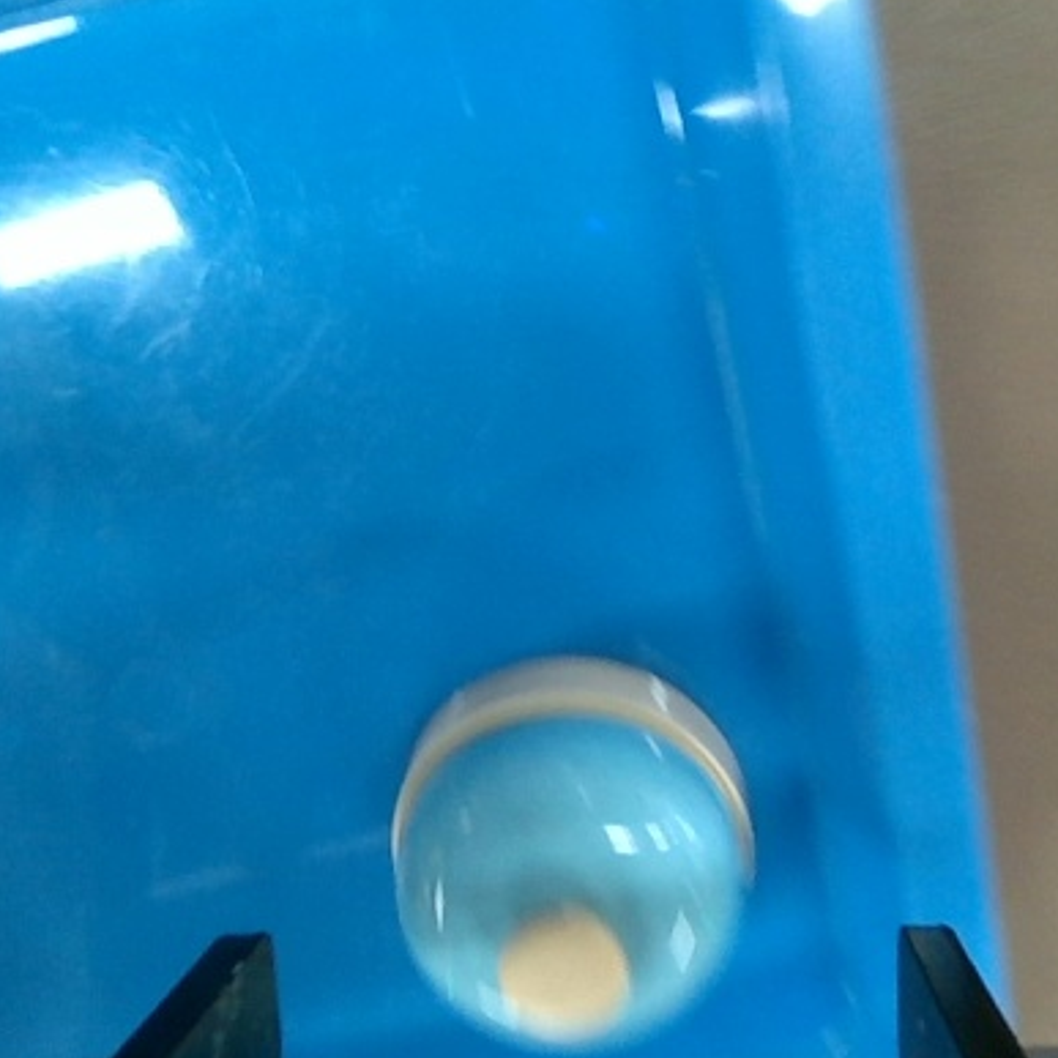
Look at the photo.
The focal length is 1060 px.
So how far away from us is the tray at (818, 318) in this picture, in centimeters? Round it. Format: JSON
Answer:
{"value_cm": 14}
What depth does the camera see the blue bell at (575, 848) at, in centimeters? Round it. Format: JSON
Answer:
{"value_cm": 16}
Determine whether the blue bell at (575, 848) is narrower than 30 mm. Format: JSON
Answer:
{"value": false}
